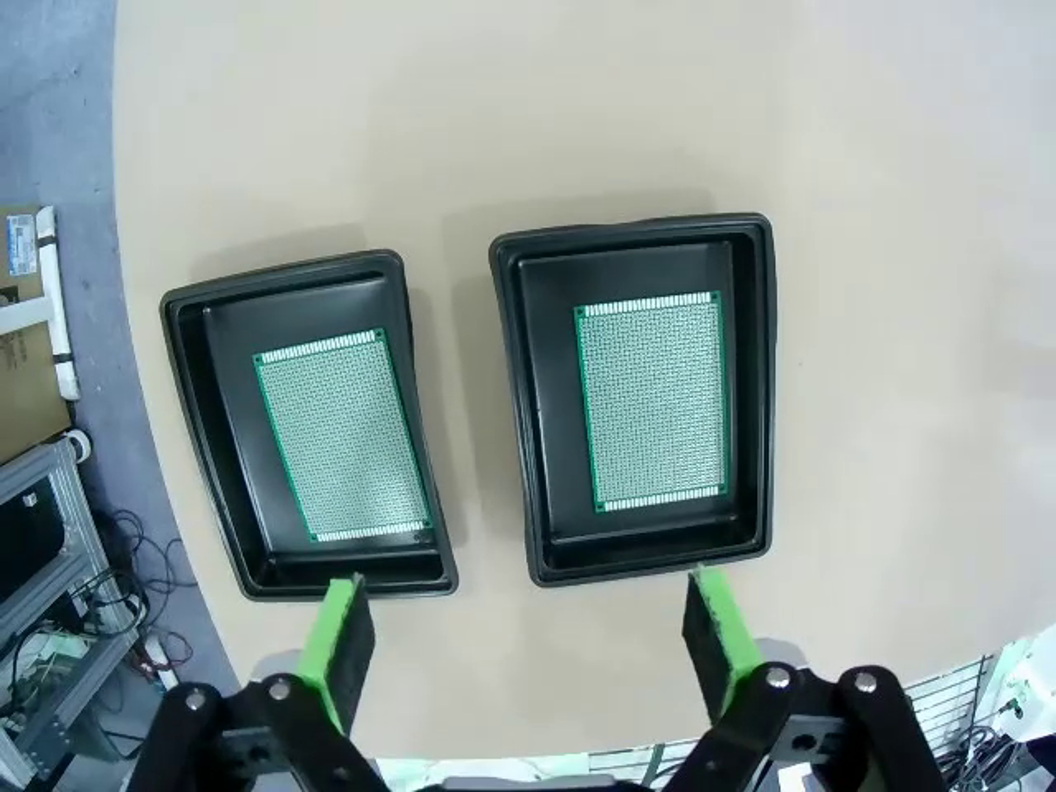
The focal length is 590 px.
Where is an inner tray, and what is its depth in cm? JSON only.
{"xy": [749, 264], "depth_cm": 27.7}
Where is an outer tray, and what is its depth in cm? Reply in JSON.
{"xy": [216, 329], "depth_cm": 30.2}
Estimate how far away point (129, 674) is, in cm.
150.3
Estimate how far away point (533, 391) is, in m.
0.32
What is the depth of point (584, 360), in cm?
31.4
